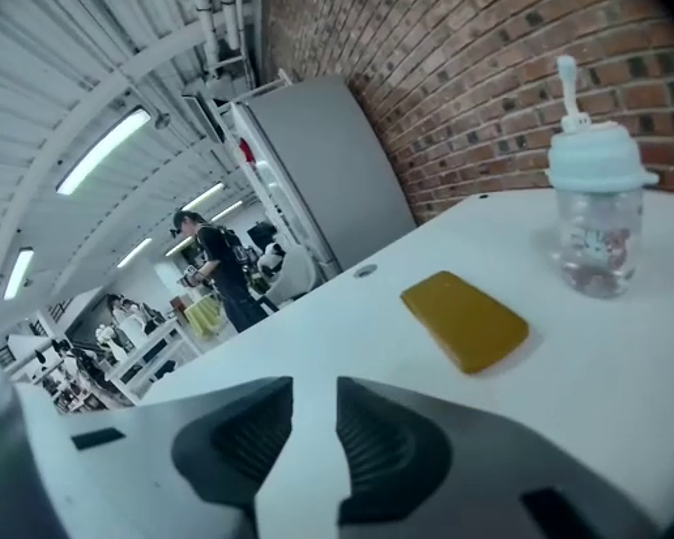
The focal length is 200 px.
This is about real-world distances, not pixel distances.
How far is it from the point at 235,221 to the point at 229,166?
1.295 m

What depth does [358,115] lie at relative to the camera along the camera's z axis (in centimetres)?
85.1

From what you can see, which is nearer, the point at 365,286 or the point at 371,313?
the point at 371,313

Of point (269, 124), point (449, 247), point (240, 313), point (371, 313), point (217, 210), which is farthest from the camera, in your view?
point (217, 210)

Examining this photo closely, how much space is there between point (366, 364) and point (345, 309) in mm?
140

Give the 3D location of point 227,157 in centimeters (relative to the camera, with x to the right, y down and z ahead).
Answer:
(-222.8, -240.3, 348.1)

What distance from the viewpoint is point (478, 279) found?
0.829 ft

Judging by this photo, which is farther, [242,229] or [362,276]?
[242,229]

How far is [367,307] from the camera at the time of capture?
1.083 feet

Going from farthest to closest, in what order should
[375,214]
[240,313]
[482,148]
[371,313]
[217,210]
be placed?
[217,210] → [240,313] → [375,214] → [482,148] → [371,313]

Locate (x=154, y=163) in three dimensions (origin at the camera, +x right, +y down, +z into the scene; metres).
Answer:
(-2.787, -1.723, 2.148)

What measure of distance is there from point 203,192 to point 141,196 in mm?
1537

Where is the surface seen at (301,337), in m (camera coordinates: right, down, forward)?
(-0.063, 0.122, 0.338)

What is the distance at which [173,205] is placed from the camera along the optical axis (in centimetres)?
360.3

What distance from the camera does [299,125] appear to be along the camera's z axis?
774mm

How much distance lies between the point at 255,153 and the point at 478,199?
97.6 centimetres

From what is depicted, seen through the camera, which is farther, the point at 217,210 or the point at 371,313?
the point at 217,210

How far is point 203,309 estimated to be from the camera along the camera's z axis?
9.105ft

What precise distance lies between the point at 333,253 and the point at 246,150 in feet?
2.389

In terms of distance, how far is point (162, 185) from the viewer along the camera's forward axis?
273.7cm

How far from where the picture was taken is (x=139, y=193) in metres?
2.325

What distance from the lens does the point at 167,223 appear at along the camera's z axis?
3.770 m

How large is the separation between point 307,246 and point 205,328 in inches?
113.19
